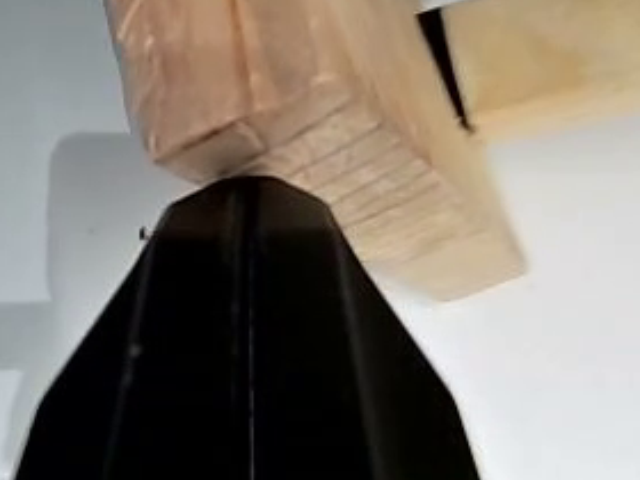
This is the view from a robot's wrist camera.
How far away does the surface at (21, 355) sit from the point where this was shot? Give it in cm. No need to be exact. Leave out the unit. 17
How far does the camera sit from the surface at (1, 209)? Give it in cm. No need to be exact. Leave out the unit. 19
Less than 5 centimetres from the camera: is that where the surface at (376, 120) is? nope
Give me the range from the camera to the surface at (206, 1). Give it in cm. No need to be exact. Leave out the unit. 9
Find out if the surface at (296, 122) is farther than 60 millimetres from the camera yep
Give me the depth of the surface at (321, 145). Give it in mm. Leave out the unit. 95
